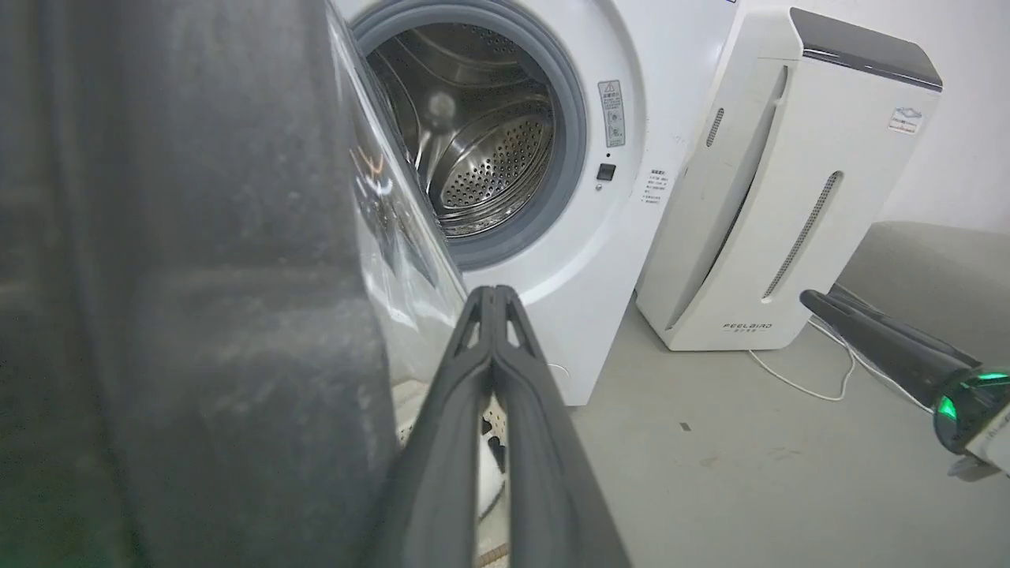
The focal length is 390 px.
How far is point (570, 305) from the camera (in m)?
0.61
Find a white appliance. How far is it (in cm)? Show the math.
Pixel: (789, 197)
Edges: (724, 350), (855, 25)
Size in pixels = sqrt((855 - 724)**2 + (350 - 25)**2) = 350 px
Physical size ~ 73.8 cm
Distance = focal length * physical size / size in pixels = 390 * 73.8 / 350 = 82.2 cm
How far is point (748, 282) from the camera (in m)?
0.87
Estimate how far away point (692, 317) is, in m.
0.92
